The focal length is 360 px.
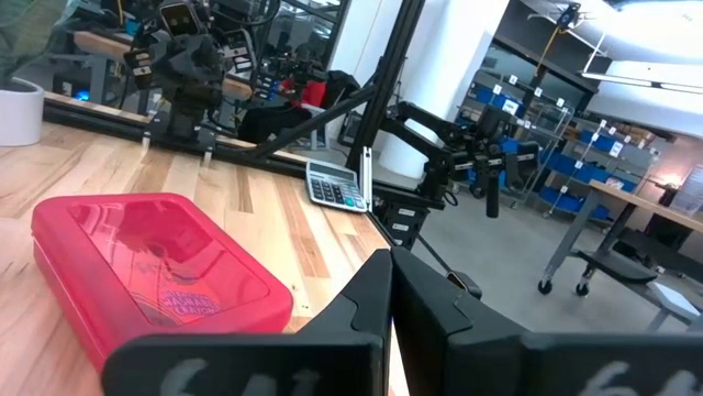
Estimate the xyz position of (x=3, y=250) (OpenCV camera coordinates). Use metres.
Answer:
(-0.308, 0.042, 0.310)

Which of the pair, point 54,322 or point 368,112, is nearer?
point 54,322

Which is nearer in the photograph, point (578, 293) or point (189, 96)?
point (189, 96)

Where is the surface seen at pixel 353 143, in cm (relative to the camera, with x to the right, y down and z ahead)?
(-0.4, -13.3, 81.2)

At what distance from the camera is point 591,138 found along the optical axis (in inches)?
191.07

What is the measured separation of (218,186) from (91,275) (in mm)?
344

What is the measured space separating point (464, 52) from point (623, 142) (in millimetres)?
2685

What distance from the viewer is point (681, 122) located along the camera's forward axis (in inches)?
174.12

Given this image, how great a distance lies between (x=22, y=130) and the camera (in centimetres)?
47.8

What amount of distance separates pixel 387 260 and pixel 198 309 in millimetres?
226

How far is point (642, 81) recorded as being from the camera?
15.505ft

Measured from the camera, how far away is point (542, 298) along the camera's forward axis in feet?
8.402

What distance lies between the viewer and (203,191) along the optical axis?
1.804ft

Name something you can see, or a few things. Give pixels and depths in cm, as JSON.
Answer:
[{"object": "box", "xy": [154, 264], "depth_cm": 30.0}]

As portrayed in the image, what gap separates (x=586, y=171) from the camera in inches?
191.28

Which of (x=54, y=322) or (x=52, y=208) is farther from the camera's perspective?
(x=52, y=208)

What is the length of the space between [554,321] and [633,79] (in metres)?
4.293

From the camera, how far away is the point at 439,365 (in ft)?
0.204
